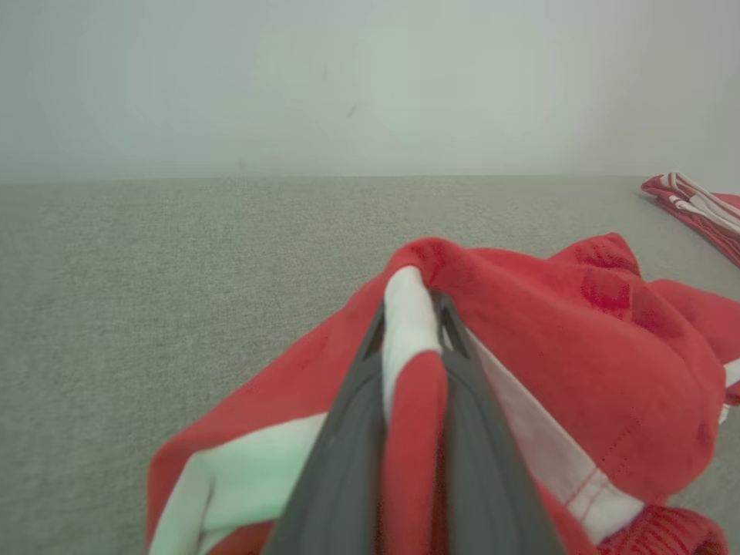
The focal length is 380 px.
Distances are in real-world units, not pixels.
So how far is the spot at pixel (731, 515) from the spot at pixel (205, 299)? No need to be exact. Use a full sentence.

Measured point to point, the spot at pixel (731, 515) and the spot at pixel (205, 299) are 0.27 m apart.

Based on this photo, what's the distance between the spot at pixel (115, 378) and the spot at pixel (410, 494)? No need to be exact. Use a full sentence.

distance from the spot at pixel (115, 378) to the spot at pixel (410, 494) is roughly 0.14 m

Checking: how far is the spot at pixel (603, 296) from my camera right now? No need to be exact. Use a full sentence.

From the lens, the spot at pixel (603, 296) is about 0.17 m away.

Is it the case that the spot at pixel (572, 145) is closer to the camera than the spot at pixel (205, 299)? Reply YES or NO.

NO

